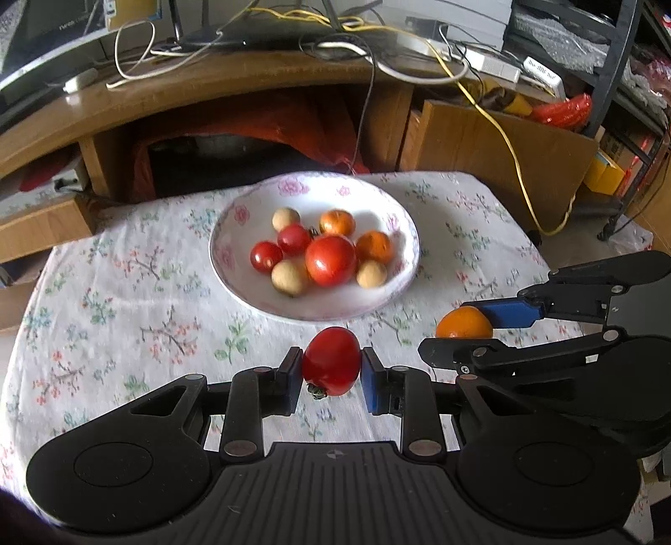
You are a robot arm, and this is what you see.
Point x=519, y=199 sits 18.1 inches from the camera.
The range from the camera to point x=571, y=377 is 3.6 inches.
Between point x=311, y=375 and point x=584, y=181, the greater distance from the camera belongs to point x=584, y=181.
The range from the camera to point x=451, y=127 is 13.6 inches.
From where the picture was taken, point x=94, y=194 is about 11.6 inches away.
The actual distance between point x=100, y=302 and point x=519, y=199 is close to 23.8 inches.
